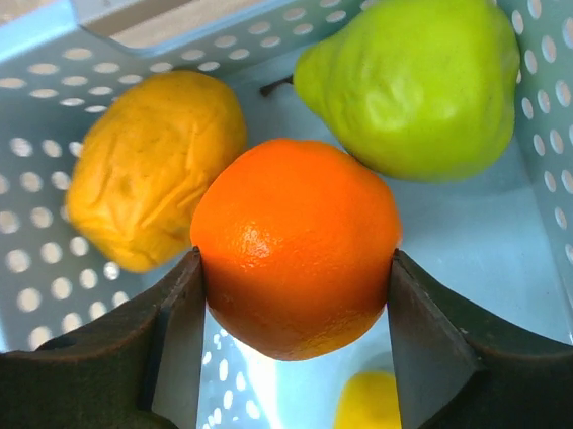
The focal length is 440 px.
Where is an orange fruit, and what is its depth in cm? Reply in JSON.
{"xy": [296, 226], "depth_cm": 12.4}
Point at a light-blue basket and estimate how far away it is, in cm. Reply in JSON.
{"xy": [555, 237], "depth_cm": 18.0}
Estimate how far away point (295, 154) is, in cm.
13.9
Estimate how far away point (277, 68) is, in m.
0.208
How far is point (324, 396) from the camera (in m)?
0.210
